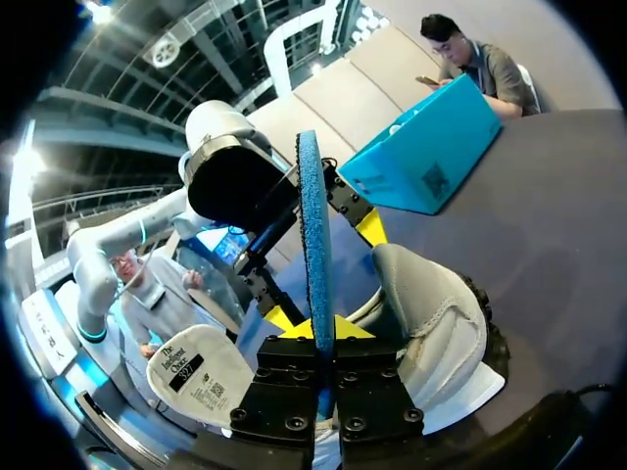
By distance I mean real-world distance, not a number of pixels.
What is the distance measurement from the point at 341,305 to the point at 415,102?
8.177 feet

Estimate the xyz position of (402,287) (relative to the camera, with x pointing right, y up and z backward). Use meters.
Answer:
(0.033, -0.021, -0.085)

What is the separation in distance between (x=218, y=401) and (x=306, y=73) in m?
6.237

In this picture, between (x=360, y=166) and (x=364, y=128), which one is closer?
(x=360, y=166)

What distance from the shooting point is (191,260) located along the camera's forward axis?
6.905ft

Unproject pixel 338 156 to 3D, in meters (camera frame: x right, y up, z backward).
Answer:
(0.114, 0.869, -1.993)

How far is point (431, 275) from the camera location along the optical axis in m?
0.087

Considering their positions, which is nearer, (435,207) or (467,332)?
(467,332)

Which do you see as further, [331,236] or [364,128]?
[364,128]

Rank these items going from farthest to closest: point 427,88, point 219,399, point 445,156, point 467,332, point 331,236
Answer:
1. point 427,88
2. point 331,236
3. point 445,156
4. point 219,399
5. point 467,332

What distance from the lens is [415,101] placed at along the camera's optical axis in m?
1.828

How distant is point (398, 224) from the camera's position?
1.232 ft

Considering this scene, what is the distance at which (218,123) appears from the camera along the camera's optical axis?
0.203 m

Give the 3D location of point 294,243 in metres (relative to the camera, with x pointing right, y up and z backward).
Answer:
(-0.331, -0.024, -2.059)

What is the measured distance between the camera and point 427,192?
285 mm

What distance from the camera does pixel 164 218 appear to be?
1.620ft

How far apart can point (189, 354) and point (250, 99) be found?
615.8 cm

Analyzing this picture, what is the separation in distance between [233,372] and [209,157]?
154 millimetres

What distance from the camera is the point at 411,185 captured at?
0.289 meters

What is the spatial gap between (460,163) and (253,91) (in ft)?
19.919

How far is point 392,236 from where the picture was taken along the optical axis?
1.187ft

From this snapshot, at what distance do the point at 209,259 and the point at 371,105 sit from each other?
2.570 meters

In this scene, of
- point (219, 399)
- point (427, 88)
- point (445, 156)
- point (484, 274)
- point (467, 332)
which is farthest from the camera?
point (427, 88)
